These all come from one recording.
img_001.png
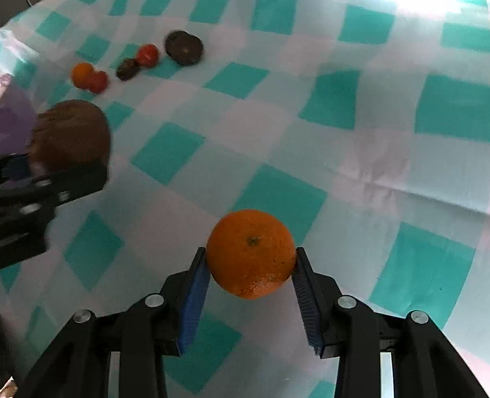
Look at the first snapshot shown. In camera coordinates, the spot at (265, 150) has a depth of 20.3 centimeters.
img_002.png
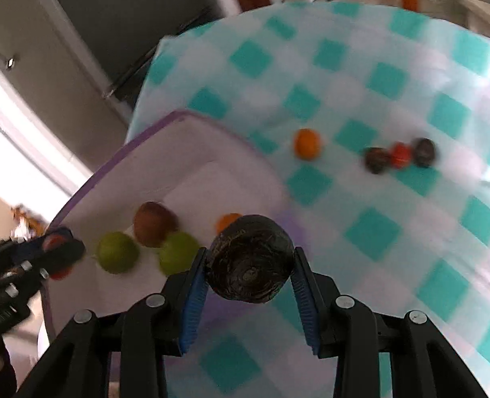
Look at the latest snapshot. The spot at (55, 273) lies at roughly 13.1 centimeters from the camera.
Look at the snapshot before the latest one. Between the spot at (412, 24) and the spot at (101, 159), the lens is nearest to the spot at (101, 159).
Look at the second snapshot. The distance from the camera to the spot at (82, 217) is 33.4 centimeters.
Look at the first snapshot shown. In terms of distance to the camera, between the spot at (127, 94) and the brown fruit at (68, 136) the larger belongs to the spot at (127, 94).
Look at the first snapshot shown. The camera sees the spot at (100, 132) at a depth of 13.2 centimeters.
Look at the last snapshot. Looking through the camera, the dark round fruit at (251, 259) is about 10.6 centimeters away.
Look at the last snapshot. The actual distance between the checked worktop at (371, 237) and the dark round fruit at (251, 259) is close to 22.1 centimeters.
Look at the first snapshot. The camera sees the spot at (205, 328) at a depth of 14.7 centimeters.
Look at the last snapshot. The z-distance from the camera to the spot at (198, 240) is 34.4 centimeters.
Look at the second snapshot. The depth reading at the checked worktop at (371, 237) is 26.9 centimeters.
